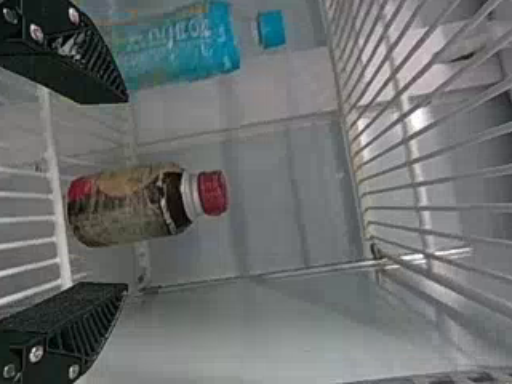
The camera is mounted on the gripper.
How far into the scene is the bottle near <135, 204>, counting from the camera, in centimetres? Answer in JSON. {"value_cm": 27.3}
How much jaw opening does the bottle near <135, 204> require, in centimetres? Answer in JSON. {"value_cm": 5.8}
